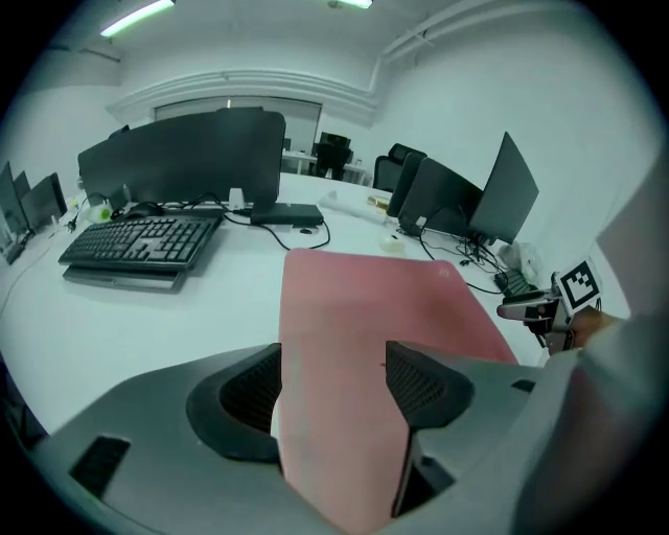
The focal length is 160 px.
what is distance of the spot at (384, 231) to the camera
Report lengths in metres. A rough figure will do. 0.47 m.
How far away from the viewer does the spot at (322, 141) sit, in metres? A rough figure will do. 2.21 m.
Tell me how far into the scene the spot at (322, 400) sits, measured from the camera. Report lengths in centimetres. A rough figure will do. 13 cm.
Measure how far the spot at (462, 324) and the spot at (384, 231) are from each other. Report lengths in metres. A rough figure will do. 0.33 m.
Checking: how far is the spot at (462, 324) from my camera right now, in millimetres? 243 mm.
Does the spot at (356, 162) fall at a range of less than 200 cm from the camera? No.
